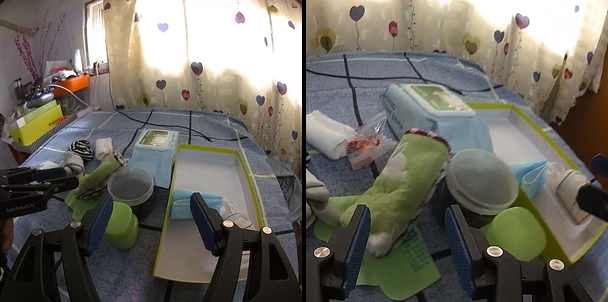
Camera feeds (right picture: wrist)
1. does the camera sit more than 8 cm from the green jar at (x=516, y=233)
yes
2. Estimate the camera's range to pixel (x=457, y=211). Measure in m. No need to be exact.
~0.11 m
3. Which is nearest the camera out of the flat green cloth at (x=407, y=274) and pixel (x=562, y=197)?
the flat green cloth at (x=407, y=274)
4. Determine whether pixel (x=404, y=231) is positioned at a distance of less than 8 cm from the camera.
no
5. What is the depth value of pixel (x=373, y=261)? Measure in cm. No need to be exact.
~15 cm
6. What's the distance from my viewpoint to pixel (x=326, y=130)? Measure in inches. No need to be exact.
~8 in
